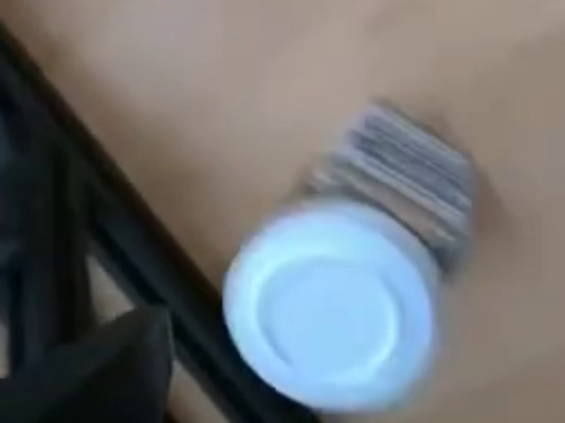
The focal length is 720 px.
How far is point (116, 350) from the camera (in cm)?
8.8
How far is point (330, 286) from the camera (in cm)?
14.6
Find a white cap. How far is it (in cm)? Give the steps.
Position in the image: (332, 279)
Edge pixels: (261, 230), (412, 381)
Span in pixels = √((412 − 261)² + (381 − 230)²) = 214 px
True span ≈ 4.4 cm
Distance from the camera = focal length × true span ÷ span in pixels = 720 × 4.4 ÷ 214 = 14.8 cm
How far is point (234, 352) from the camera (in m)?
0.275
